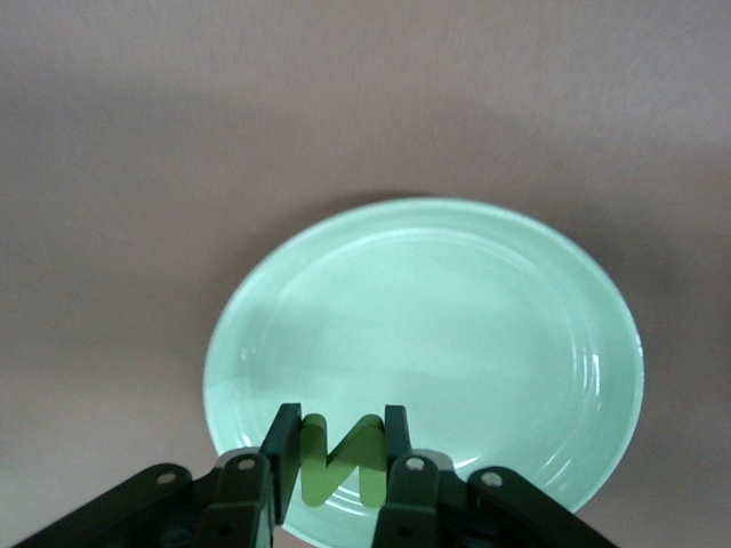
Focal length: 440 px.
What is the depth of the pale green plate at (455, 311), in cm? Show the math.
Physical span ≈ 17.9 cm
Edge pixels: (226, 307), (642, 375)
Span in pixels = √((642 - 226)² + (375 - 307)²) = 422 px
Depth = focal length × physical span / span in pixels = 440 × 17.9 / 422 = 18.7 cm
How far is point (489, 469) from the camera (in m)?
0.113
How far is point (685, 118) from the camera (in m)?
0.179
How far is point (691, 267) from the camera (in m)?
0.202
